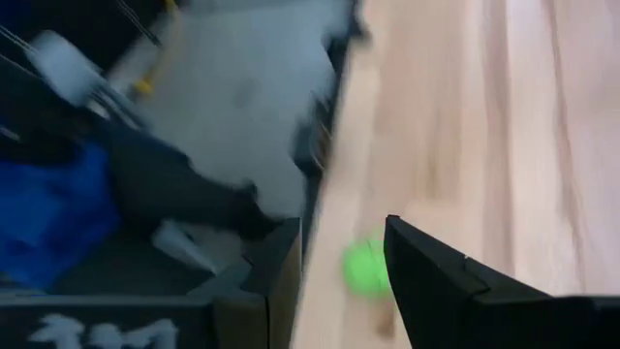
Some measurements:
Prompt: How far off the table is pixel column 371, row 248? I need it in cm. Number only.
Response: 3.5

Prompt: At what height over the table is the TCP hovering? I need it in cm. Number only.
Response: 20.9

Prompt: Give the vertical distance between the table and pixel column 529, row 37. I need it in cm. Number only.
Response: 0.0

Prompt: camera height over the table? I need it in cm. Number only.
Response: 31.4

